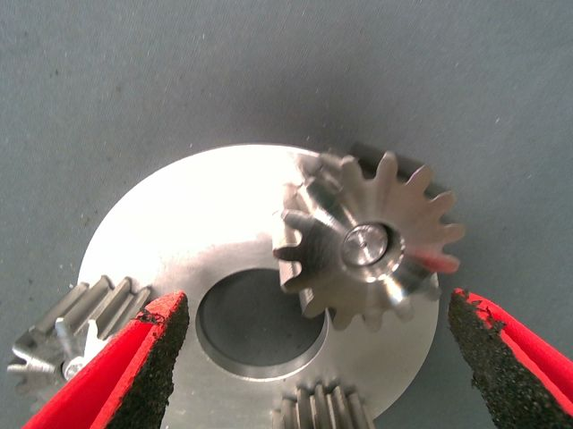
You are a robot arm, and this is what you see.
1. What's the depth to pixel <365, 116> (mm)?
120mm
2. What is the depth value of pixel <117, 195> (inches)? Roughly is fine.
5in
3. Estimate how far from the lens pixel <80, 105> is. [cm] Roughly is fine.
11cm
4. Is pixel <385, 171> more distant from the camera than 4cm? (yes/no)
yes
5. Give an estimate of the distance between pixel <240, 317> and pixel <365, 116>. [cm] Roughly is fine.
9cm
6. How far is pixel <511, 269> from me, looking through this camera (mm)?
142mm
